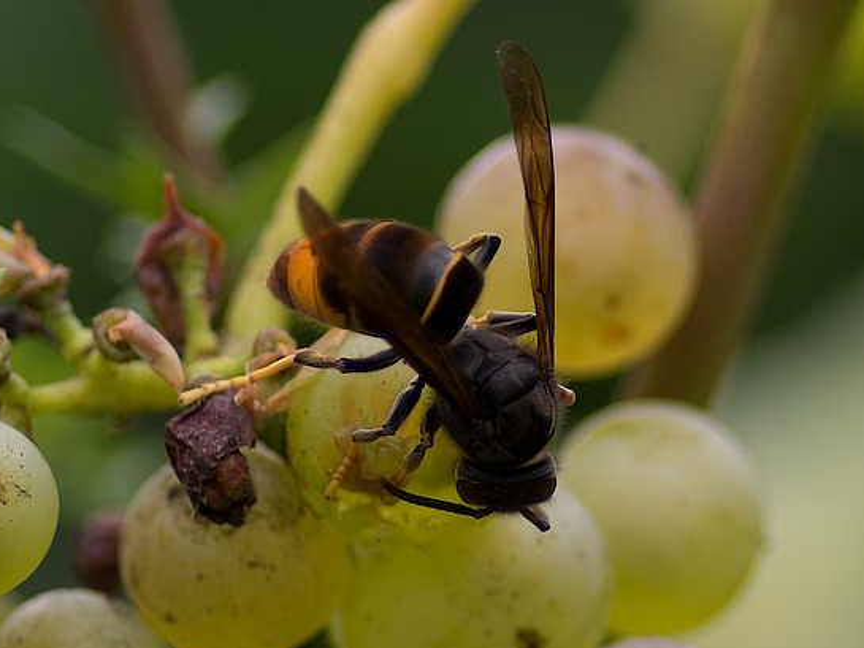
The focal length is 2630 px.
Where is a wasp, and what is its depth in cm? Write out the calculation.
Pixel: (443, 330)
Endpoints: (481, 517), (500, 51)
Size in pixels = sqrt((500 - 481)^2 + (517 - 51)^2) = 466 px
Actual size: about 2.8 cm
Distance = focal length * actual size / size in pixels = 2630 * 2.8 / 466 = 15.8 cm
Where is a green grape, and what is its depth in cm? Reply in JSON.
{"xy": [479, 612], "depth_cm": 15.4}
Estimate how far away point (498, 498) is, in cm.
15.4
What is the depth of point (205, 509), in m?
0.14
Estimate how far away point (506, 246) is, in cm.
17.1
